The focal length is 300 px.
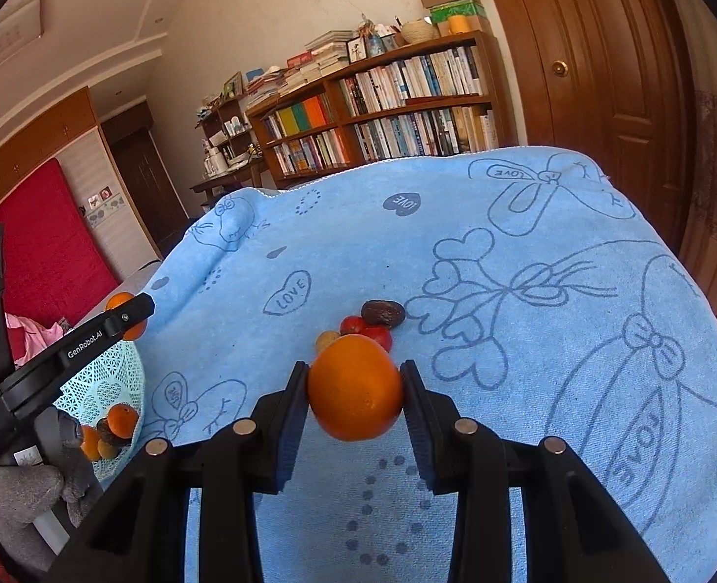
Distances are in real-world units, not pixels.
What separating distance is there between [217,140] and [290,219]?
261.7cm

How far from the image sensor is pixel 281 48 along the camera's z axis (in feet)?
4.88

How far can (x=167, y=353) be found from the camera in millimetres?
348

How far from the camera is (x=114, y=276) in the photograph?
2.68 metres

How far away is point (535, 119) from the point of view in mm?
980

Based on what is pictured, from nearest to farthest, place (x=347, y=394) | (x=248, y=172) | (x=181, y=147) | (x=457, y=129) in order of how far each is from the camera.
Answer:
(x=347, y=394) < (x=457, y=129) < (x=248, y=172) < (x=181, y=147)

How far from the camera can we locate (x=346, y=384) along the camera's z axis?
3.91 inches

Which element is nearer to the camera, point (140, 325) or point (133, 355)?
point (140, 325)

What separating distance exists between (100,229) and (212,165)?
5.724ft

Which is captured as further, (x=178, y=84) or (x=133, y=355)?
(x=178, y=84)

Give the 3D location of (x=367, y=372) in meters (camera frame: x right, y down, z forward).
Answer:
(0.003, 0.028, 0.101)

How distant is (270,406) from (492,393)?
0.17m

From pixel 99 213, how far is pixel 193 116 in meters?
1.61

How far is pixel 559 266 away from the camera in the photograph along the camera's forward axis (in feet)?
0.87

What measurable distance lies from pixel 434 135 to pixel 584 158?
922mm

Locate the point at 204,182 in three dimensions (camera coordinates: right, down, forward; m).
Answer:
(-1.420, -1.005, 2.406)

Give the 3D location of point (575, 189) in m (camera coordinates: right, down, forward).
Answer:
(0.318, -0.150, 0.341)

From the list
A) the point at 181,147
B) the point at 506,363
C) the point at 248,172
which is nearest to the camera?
the point at 506,363

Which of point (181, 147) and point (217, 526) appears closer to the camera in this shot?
point (217, 526)

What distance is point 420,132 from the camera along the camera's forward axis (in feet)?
4.03

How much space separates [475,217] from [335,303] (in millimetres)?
216

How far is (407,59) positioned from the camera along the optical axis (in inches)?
39.67

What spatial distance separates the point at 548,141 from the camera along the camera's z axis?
3.285 ft
